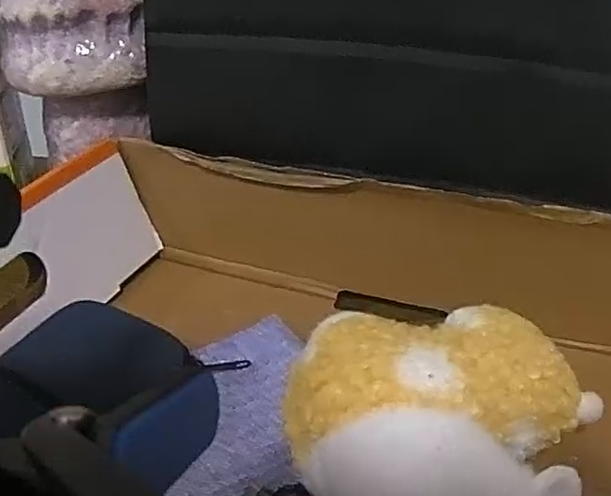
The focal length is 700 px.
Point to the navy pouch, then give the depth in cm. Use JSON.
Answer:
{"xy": [66, 356], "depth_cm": 26.3}

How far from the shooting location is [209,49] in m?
0.333

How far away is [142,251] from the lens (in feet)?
1.251

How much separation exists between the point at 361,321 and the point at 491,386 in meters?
0.045

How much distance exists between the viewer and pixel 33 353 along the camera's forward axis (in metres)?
0.263

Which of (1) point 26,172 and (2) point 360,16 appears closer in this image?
(2) point 360,16

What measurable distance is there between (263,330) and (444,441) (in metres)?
0.157

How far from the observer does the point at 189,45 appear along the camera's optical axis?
0.337 m

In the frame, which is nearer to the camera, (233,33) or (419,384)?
(419,384)

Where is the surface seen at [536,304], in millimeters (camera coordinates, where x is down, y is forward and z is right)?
(26, 299, 102)

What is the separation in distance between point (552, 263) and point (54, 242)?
0.235 meters

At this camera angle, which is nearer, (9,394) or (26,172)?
(9,394)

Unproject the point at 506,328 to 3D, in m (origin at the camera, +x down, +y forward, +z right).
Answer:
(0.027, 0.226, 0.067)

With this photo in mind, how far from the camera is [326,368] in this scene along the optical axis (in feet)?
0.678

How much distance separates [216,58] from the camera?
0.333 m

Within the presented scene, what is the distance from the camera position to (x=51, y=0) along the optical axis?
340 mm

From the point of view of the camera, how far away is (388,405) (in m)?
0.188

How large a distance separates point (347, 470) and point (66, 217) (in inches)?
8.62
